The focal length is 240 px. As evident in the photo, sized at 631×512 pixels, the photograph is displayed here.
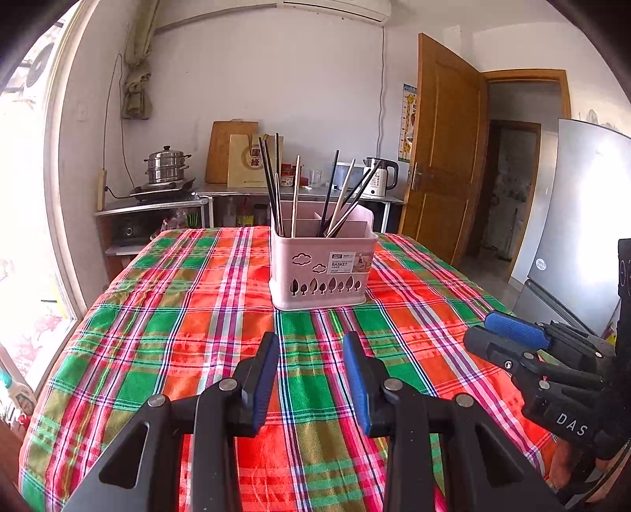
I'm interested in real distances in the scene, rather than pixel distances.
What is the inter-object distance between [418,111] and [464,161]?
1.839 feet

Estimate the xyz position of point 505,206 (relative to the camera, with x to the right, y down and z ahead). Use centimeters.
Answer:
(296.4, -106.0, 273.5)

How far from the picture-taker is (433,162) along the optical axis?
1285 mm

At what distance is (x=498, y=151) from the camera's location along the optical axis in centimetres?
228.3

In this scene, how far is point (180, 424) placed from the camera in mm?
61

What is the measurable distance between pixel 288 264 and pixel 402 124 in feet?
6.02

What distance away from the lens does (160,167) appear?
3.511 ft

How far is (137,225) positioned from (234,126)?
0.88 meters

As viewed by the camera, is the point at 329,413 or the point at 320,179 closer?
the point at 329,413

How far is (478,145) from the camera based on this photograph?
4.382ft

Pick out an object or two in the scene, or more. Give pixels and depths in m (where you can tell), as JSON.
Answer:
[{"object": "pink plastic utensil basket", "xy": [322, 266], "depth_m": 0.331}, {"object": "steamer pot", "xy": [168, 169], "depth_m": 1.098}, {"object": "plaid-covered table", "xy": [178, 335], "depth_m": 0.264}, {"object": "wooden door", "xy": [446, 173], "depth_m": 1.359}, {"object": "fridge", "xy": [584, 236]}]

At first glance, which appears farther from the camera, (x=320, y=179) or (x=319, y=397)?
(x=320, y=179)

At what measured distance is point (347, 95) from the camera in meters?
1.36

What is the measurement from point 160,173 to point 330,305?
1.30 metres

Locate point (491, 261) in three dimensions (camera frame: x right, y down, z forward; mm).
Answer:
(2569, -210, 2800)

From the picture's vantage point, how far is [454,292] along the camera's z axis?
1.411 feet

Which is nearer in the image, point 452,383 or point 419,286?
point 452,383

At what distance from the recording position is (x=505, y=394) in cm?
20.6
